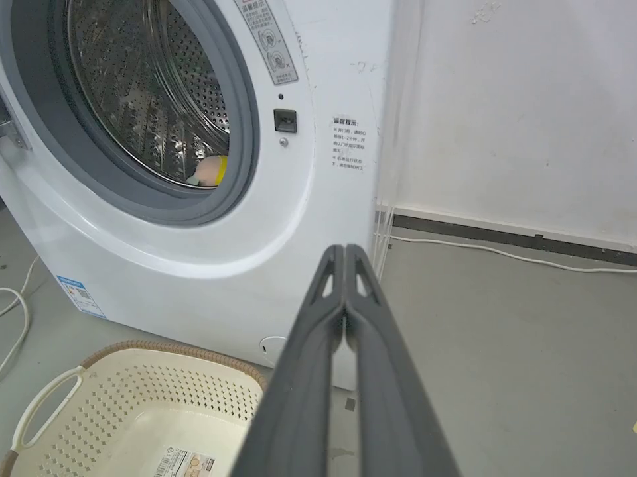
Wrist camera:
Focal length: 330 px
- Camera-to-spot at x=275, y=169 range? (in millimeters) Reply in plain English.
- Its depth is about 358 mm.
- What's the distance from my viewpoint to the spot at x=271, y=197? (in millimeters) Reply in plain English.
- Looks like 383 mm.
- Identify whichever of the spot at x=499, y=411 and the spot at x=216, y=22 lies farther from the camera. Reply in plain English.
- The spot at x=499, y=411 is further.
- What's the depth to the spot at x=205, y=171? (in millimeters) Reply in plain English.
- It's roughly 594 mm from the lens.
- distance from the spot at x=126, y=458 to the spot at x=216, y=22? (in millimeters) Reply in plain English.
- The distance is about 629 mm.
